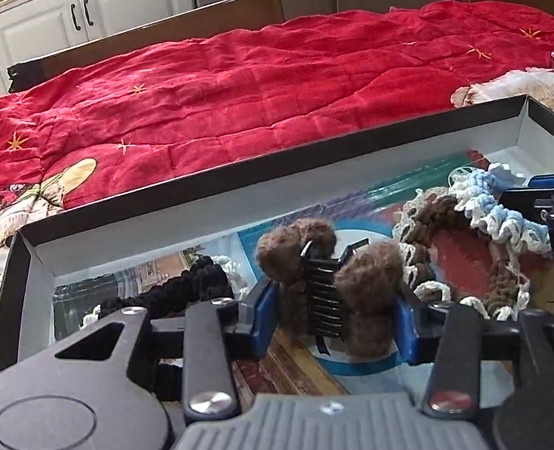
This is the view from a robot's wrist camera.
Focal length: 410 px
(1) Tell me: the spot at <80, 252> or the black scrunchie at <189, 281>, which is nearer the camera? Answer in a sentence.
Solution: Comparing the spot at <80, 252> and the black scrunchie at <189, 281>, the smaller distance from the camera belongs to the black scrunchie at <189, 281>.
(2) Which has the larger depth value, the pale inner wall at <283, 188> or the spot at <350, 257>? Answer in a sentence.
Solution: Measured from the camera, the farther of the pale inner wall at <283, 188> and the spot at <350, 257> is the pale inner wall at <283, 188>.
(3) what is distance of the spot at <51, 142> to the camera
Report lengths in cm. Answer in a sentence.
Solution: The distance between the lens and the spot at <51, 142> is 32.1 cm.
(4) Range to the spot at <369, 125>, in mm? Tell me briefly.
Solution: The spot at <369, 125> sits 284 mm from the camera.
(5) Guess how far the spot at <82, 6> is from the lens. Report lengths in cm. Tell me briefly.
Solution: The spot at <82, 6> sits 131.1 cm from the camera.
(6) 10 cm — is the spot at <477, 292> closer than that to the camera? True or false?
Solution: false
